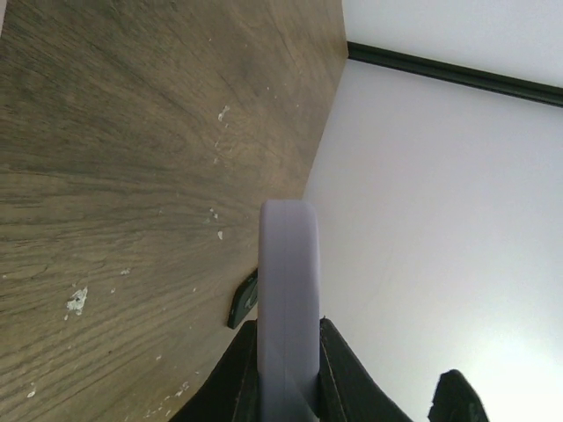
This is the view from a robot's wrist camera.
**Question:** Quick check: how far is point (364, 59) from point (174, 265)? (Unit: millimetres) Leave out the unit.
**Answer:** 710

**Question:** Which is farther from the spot the photo was taken from, point (174, 265) or point (68, 247)?
**Answer:** point (174, 265)

**Question:** How far is point (463, 259) away from point (68, 247)? (Unit: millimetres) Leave out the unit.
**Answer:** 791

**Question:** From the camera's point of view, is point (364, 59) more than 400 mm away? Return a boolean.
**Answer:** true

